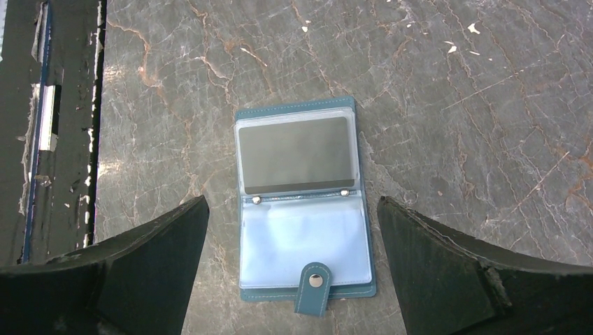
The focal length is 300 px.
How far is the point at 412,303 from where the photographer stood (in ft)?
0.35

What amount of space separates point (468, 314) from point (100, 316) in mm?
86

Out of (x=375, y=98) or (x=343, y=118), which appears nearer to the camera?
(x=343, y=118)

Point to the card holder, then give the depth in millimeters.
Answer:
[301, 202], 239 millimeters

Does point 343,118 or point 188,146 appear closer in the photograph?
point 343,118

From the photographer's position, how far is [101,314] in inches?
2.69

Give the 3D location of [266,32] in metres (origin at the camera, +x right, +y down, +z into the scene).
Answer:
(-0.026, -0.128, 0.283)

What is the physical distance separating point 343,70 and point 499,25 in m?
0.13

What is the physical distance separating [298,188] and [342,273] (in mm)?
70

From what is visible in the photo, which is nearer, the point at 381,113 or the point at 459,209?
the point at 459,209

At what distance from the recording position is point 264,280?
21.8cm

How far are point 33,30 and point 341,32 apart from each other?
1.077 ft

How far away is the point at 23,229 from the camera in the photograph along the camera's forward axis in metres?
0.28

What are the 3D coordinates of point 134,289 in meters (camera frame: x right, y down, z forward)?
(-0.044, 0.033, 0.082)

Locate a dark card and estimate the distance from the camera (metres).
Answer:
(294, 154), 0.234 metres

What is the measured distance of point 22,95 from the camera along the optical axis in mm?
309

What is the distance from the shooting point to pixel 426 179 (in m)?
0.23

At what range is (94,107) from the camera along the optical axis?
0.30 m

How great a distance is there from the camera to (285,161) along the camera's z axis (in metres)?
0.23
